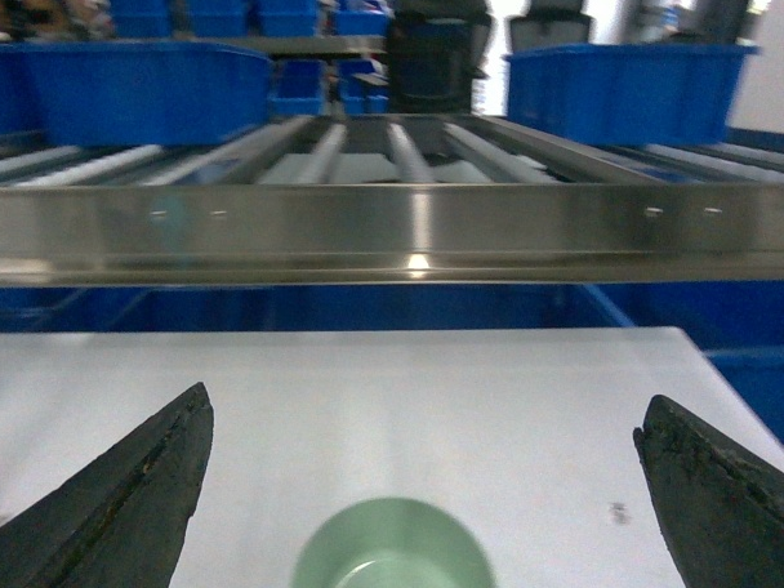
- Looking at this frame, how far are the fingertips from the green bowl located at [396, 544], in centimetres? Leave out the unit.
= 29.5
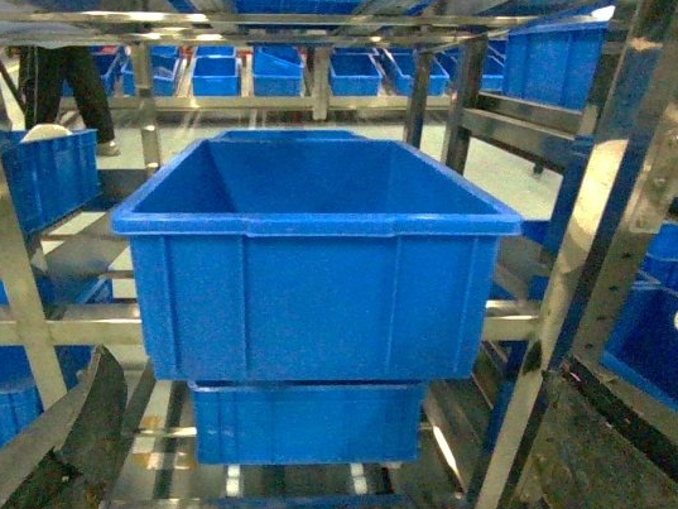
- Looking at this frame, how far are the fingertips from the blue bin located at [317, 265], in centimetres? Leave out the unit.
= 36.2
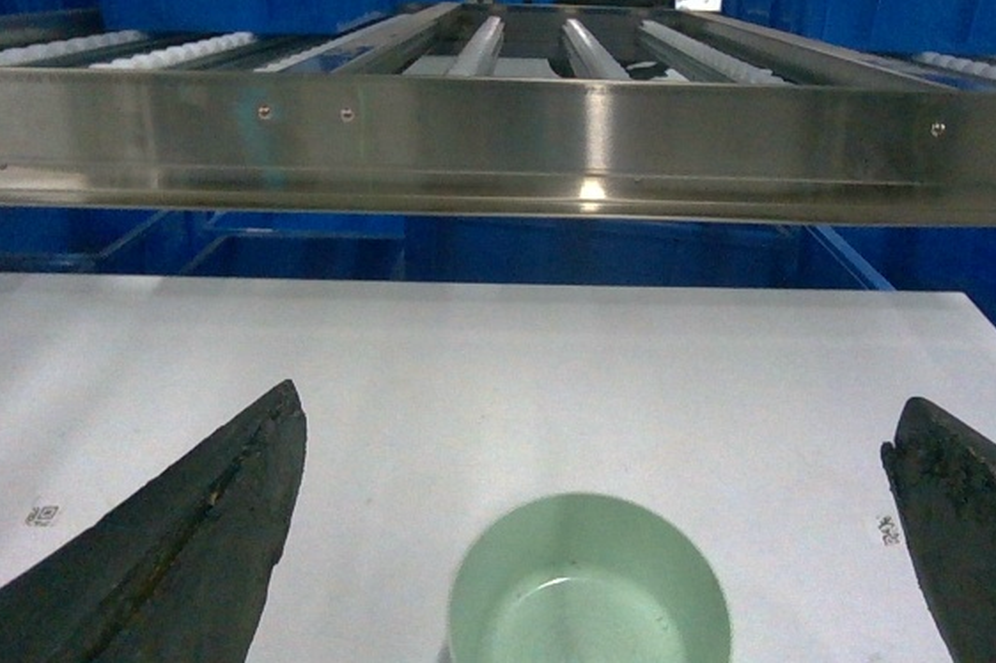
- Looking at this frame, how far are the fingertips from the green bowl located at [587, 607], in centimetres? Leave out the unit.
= 28.6
